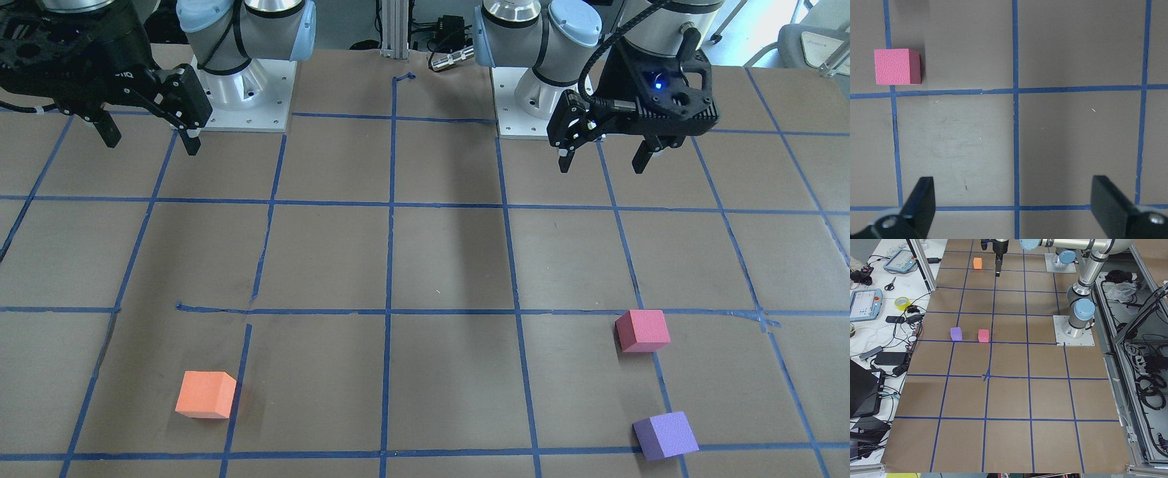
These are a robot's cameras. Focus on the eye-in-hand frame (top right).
I need the width of the pinkish-red block at pixel [896, 67].
=> 8.3 cm
How far away does the pinkish-red block at pixel [896, 67] sit from the point where this was shot?
=> 44.3 cm
